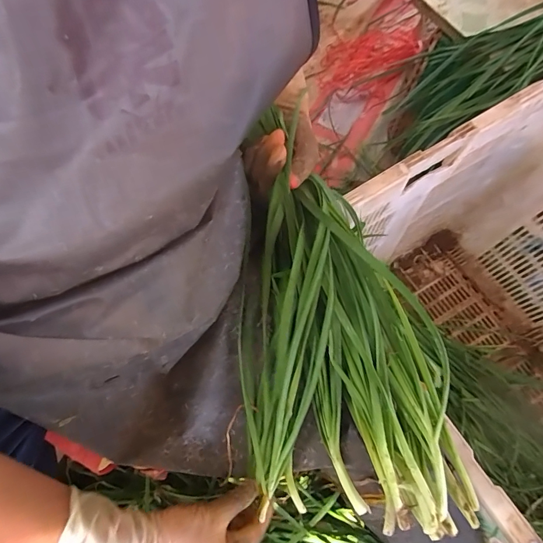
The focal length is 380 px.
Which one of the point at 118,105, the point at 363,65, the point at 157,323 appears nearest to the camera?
the point at 118,105

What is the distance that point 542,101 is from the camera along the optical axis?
58.7 cm

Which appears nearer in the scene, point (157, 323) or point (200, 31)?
point (200, 31)

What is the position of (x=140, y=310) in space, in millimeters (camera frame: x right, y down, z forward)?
(-106, 33, 296)

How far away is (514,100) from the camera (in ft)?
1.86

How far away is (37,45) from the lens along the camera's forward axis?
0.17 m

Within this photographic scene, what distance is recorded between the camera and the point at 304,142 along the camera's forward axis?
0.41 meters

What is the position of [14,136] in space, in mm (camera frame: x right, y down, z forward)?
(-122, -62, 179)

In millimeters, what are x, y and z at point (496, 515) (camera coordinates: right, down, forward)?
(223, 245, 367)

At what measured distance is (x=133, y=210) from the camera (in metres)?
0.23

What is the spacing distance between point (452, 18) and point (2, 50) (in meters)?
0.79

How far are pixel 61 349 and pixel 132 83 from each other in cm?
21.9

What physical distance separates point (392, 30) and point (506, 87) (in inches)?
22.40

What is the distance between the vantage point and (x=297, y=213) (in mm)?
381

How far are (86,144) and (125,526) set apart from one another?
0.29m

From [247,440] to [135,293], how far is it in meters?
0.21

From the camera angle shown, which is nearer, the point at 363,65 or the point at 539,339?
the point at 539,339

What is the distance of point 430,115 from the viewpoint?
664 mm

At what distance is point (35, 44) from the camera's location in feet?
0.54

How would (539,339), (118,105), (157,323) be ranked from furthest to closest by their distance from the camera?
(539,339)
(157,323)
(118,105)

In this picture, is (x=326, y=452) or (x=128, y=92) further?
(x=326, y=452)

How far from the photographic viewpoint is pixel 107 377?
1.226 ft

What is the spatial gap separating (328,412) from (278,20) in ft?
1.02
